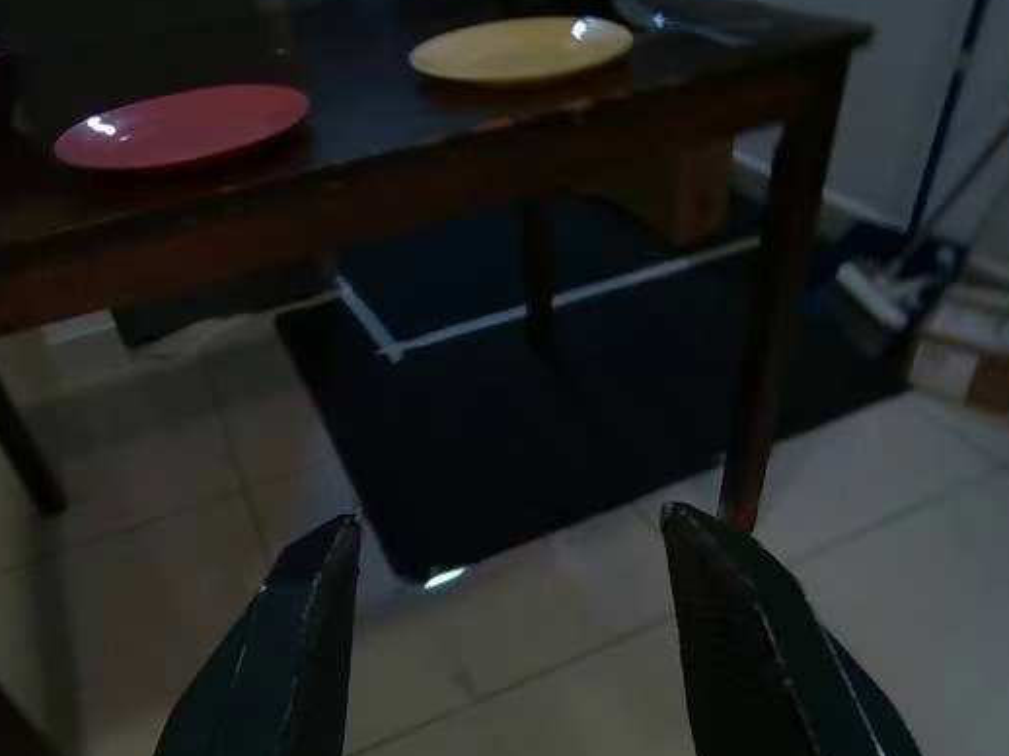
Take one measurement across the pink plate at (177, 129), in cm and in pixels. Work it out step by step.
Physical size ≈ 20.9 cm
Endpoints: (57, 155), (309, 102)
Apparent size = √((309 − 57)² + (155 − 102)²) = 258 px
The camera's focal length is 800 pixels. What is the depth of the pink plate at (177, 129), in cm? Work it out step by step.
Distance = focal length × physical size / apparent size = 800 × 20.9 / 258 = 64.8 cm
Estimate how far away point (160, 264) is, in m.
0.591
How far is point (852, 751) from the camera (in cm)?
6.7
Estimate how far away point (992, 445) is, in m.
1.206
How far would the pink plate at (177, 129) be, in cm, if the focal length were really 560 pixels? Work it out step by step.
Distance = focal length × physical size / apparent size = 560 × 20.9 / 258 = 45.4 cm
